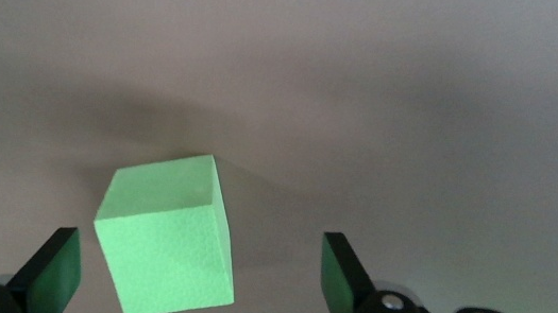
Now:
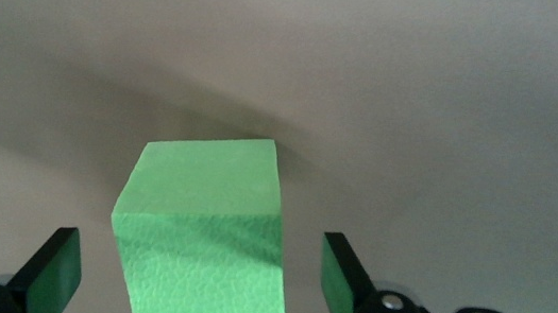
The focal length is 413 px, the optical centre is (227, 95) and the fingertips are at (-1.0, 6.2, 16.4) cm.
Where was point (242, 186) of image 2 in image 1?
[188, 190]
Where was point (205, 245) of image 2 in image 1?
[165, 235]
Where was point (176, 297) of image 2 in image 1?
[149, 278]
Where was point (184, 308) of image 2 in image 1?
[156, 285]
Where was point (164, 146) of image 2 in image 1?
[129, 171]
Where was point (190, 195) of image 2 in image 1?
[151, 201]
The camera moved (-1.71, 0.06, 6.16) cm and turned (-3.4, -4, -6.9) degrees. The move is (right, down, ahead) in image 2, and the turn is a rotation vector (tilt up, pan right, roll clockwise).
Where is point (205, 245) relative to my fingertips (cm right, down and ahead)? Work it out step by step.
Same point in image 1: (165, 235)
Lens distortion: small
Corrected for the turn = (165, 235) rotated by (3.4, 4, 6.9) degrees = (181, 201)
Parallax in y = 201 - 245 = -44 px
Pixels from centre = 201 - 95 = 106 px
Depth = (focal length × move down - pixels from centre × move ahead) / parallax = (413 × 0.06 - 106 × 6.16) / (-44) = (24.78 - 652.96) / (-44) = -628.18 / (-44) = 14.3 cm
Right of the camera = (x - centre x) × depth / focal length = (205 - 227) × 14.3 / 413 = -0.8 cm
Down from the camera = (y - centre y) × depth / focal length = (245 - 95) × 14.3 / 413 = 5.2 cm
From the fingertips = (right, down, depth) - fingertips = (-0.8, 5.2, 14.3) - (-1.0, 6.2, 16.4) = (0.2, -1.0, -2.1) cm
Between the fingers? maybe
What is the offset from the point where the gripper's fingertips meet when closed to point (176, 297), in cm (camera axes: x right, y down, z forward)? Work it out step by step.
Same point in image 1: (149, 278)
Lens distortion: small
Corrected for the turn = (149, 278) rotated by (3.4, 4, 6.9) degrees = (161, 239)
Parallax in y = 239 - 297 = -58 px
Pixels from centre = 239 - 95 = 144 px
Depth = (focal length × move down - pixels from centre × move ahead) / parallax = (413 × 0.06 - 144 × 6.16) / (-58) = (24.78 - 887.04) / (-58) = -862.26 / (-58) = 14.9 cm
Right of the camera = (x - centre x) × depth / focal length = (176 - 227) × 14.9 / 413 = -1.8 cm
Down from the camera = (y - centre y) × depth / focal length = (297 - 95) × 14.9 / 413 = 7.3 cm
From the fingertips = (right, down, depth) - fingertips = (-1.8, 7.3, 14.9) - (-1.0, 6.2, 16.4) = (-0.8, 1.1, -1.5) cm
Between the fingers? yes
